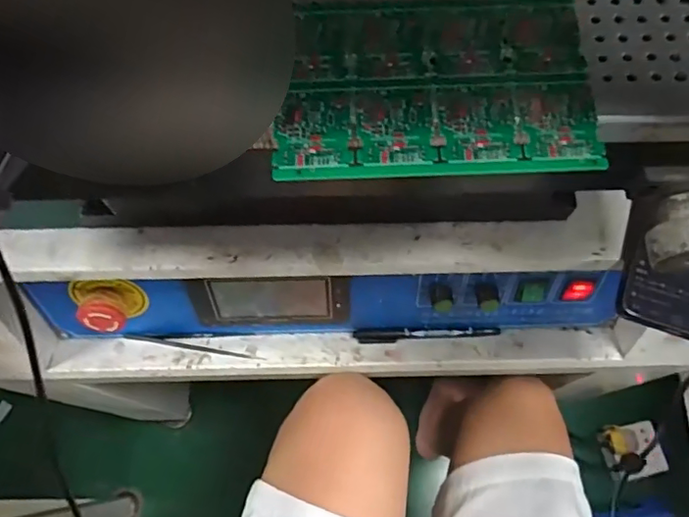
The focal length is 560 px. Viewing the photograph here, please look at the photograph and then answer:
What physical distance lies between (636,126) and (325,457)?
37.8cm

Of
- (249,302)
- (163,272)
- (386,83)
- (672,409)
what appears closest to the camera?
(386,83)

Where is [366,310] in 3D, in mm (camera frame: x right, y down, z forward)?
(20, 48, 514)

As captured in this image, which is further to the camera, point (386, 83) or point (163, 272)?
point (163, 272)

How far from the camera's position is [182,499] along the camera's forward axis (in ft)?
3.368

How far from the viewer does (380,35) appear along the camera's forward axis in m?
0.239

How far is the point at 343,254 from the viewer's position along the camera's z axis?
404 millimetres

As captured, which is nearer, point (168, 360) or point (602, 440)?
point (168, 360)

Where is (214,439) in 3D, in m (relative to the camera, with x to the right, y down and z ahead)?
(-0.241, 0.336, 1.031)

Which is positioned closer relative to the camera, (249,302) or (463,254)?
(463,254)

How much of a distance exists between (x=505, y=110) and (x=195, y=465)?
97.8 centimetres

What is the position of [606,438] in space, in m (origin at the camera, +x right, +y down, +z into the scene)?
(0.471, 0.324, 0.997)

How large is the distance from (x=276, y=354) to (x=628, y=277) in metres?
0.306

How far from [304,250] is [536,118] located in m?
0.219

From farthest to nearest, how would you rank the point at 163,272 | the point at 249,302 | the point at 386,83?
the point at 249,302
the point at 163,272
the point at 386,83

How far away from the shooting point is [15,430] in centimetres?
106.2

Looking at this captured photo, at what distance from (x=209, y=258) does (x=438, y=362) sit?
241 mm

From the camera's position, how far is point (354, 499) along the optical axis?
48.2cm

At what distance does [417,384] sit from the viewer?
1.173 meters

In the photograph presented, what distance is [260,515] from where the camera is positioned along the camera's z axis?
45.4 cm

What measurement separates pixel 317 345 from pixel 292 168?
33.5cm

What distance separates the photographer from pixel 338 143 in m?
0.221

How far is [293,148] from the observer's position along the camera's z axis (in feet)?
0.720
